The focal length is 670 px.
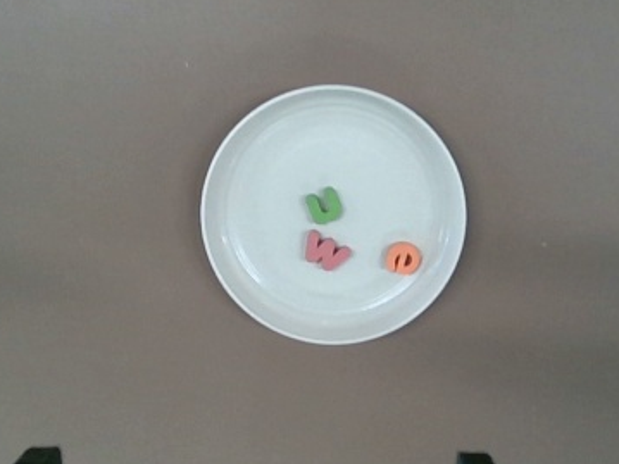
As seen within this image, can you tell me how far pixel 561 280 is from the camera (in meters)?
0.523

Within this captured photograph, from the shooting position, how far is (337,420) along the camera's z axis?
56.6 cm

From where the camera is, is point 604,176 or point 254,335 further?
point 254,335

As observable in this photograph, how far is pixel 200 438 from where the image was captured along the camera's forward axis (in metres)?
0.581

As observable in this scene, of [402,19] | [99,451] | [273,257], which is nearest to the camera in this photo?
[402,19]

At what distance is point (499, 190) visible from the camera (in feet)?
1.674

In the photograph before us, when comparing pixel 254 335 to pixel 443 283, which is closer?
pixel 443 283

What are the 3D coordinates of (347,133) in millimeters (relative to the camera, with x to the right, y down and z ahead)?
(29, -74, 502)

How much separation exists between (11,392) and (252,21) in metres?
0.381

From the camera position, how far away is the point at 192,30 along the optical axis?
50.0cm

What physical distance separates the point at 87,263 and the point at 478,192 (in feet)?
1.051

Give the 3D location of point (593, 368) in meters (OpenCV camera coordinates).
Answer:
(0.229, 0.110, 0.537)

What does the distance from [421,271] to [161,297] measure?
0.213 m

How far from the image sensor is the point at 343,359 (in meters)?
0.552

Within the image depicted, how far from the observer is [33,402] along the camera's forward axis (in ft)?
1.920

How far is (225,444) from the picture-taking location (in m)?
0.580

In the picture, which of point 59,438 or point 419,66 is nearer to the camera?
point 419,66

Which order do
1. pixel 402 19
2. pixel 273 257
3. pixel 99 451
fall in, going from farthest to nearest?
pixel 99 451 > pixel 273 257 > pixel 402 19

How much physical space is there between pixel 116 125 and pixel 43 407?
0.854 ft

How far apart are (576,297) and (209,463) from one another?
34.0 centimetres

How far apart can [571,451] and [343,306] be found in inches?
8.98

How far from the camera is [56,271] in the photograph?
0.554 m

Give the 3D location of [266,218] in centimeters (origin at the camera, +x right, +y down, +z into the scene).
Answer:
(-3.4, -1.1, 52.3)
